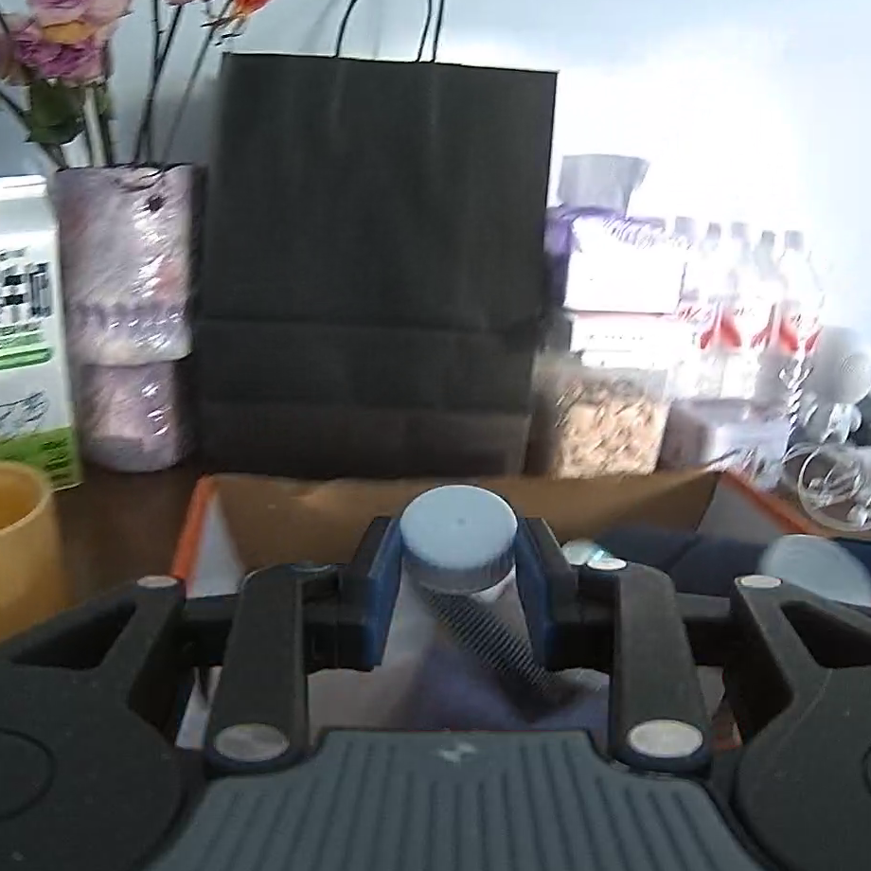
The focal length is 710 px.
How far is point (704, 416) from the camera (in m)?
0.583
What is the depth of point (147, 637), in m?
0.076
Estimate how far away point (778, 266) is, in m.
0.645
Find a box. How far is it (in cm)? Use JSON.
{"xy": [9, 240], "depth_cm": 41.3}
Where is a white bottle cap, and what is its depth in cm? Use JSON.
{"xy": [456, 531], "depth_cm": 12.9}
